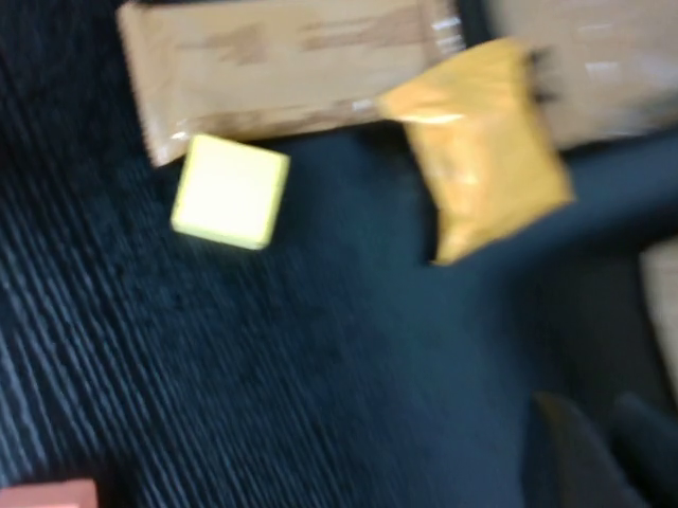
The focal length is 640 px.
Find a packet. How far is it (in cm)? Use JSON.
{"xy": [482, 143], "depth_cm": 28.6}
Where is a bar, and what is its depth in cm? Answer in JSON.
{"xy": [285, 75], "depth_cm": 27.7}
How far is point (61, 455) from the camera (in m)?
0.26
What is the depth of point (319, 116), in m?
0.28
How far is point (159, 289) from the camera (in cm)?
27.0
